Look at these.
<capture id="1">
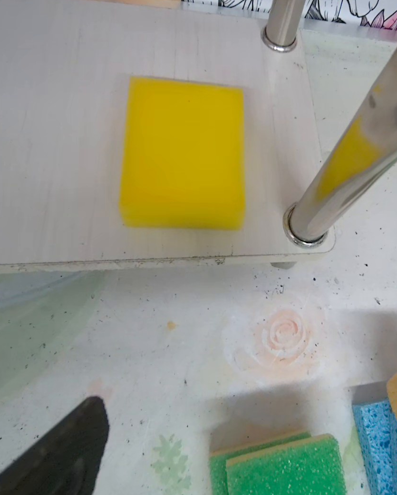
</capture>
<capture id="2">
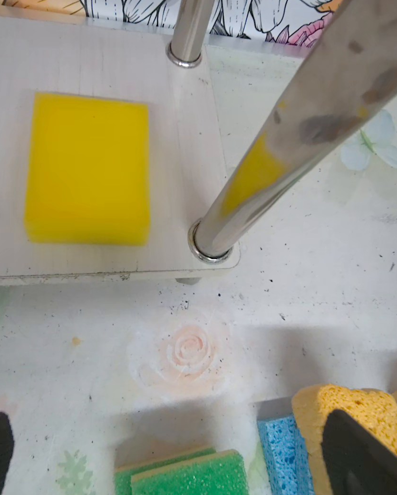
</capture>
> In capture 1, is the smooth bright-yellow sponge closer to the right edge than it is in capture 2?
yes
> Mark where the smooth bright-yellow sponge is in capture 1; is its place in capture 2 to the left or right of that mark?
left
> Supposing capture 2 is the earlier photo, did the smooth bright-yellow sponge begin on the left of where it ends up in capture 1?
yes
